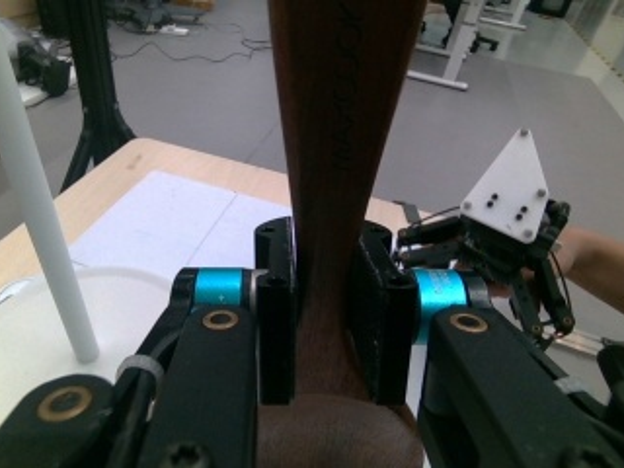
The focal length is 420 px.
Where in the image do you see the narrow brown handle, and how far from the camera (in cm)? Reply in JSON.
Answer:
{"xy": [338, 147], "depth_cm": 7.3}

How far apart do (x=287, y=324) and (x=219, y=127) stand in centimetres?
199.5

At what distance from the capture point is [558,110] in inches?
109.18

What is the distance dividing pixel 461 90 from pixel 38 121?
245.5cm

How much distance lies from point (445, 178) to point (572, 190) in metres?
0.59

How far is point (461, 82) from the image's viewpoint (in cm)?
286.0

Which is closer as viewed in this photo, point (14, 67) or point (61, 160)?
point (61, 160)

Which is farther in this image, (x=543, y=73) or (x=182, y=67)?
(x=543, y=73)

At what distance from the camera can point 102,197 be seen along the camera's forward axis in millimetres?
542

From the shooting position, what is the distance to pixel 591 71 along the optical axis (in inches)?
141.15

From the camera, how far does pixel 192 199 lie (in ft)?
1.79

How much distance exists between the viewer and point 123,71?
2.31 metres

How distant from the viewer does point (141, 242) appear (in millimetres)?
470

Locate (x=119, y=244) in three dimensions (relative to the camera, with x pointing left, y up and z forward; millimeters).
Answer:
(217, -12, 461)

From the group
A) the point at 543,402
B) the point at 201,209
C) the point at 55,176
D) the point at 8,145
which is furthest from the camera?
the point at 55,176

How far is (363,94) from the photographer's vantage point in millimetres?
66

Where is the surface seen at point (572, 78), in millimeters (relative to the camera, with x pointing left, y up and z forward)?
(-1967, 1177, 3354)

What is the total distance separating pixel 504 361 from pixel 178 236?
0.46 metres
